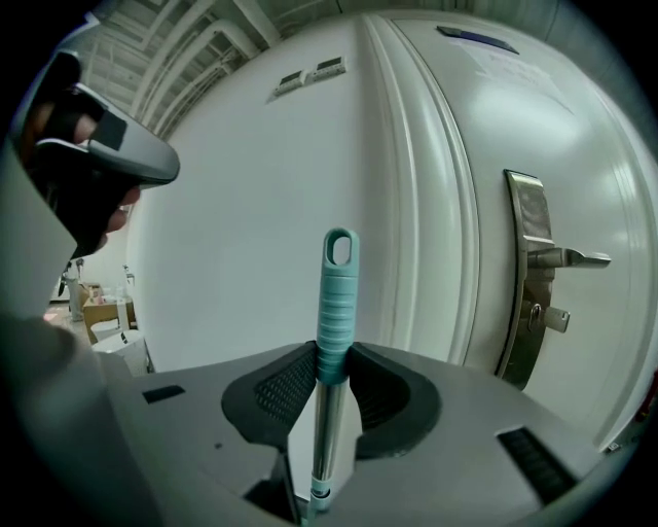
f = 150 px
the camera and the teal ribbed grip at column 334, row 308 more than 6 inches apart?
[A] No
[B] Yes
[A]
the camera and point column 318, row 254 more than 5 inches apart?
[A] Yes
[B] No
[A]
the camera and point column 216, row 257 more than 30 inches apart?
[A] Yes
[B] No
[B]
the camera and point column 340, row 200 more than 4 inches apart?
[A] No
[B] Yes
[B]
